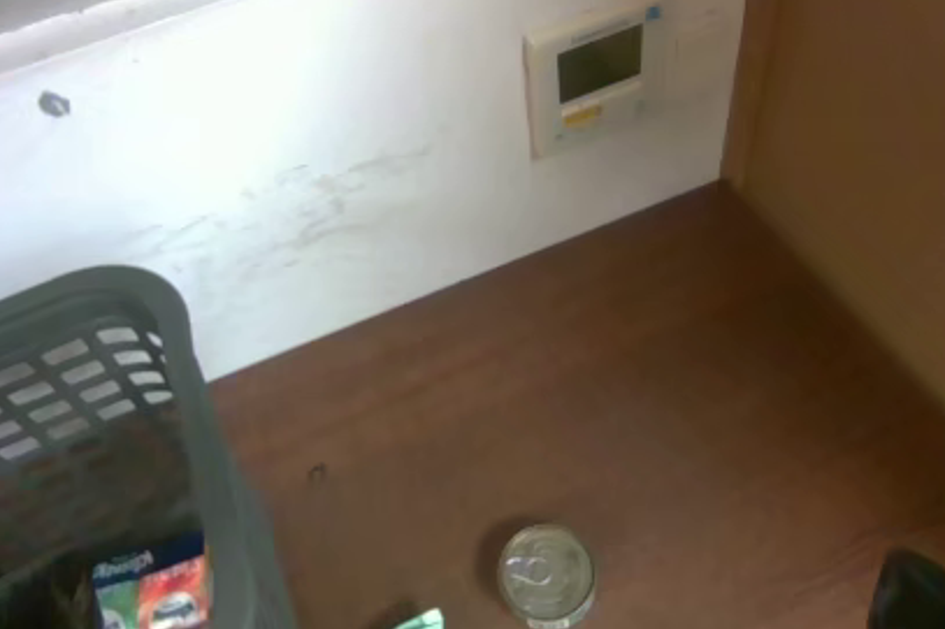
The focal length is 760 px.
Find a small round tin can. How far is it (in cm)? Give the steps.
Pixel: (546, 572)
Edges: (500, 577), (593, 577)
Span in pixels = 593 - 500 = 93 px
True span ≈ 7.1 cm
Depth = focal length * true span / span in pixels = 760 * 7.1 / 93 = 58.0 cm
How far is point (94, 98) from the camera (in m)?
0.51
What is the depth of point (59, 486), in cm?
57.8
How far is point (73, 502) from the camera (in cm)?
59.6
